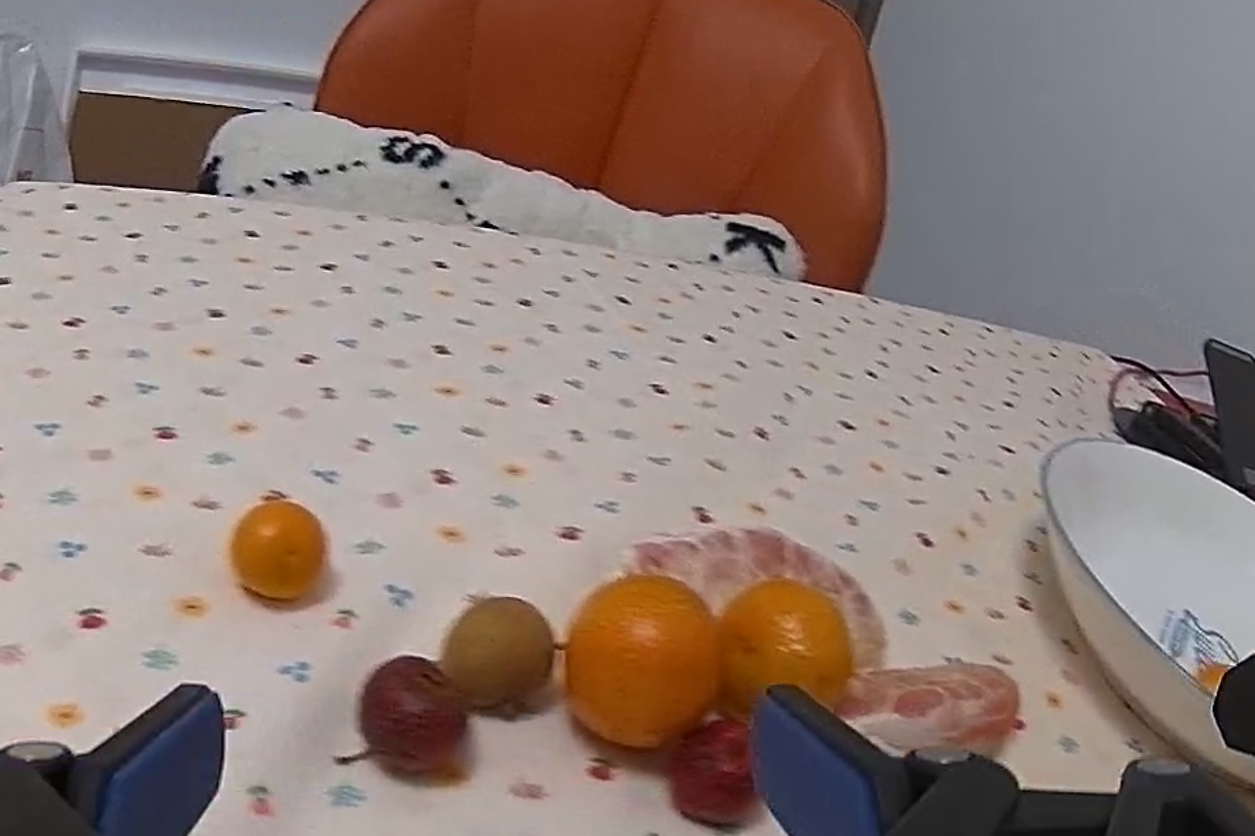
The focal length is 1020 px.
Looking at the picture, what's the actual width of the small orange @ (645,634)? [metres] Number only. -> 0.036
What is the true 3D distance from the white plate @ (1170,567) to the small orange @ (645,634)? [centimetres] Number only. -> 30.0
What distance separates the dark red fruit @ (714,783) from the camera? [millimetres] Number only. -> 223
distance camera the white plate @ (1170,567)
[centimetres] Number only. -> 37.4
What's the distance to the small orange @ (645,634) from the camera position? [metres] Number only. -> 0.228
